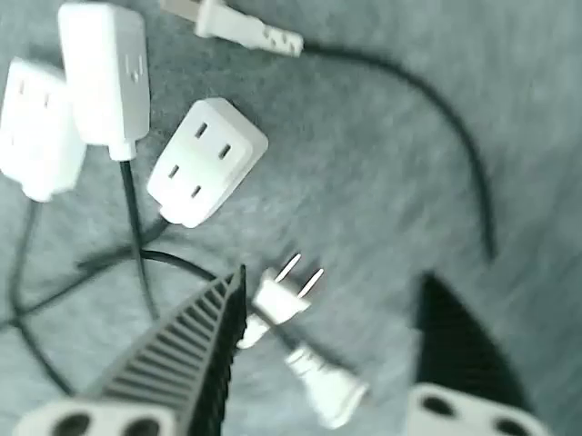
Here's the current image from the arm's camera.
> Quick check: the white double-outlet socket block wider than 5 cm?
No.
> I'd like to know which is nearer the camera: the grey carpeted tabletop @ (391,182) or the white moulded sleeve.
It looks like the grey carpeted tabletop is nearer.
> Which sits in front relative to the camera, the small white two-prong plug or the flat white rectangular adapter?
It looks like the flat white rectangular adapter is nearer.
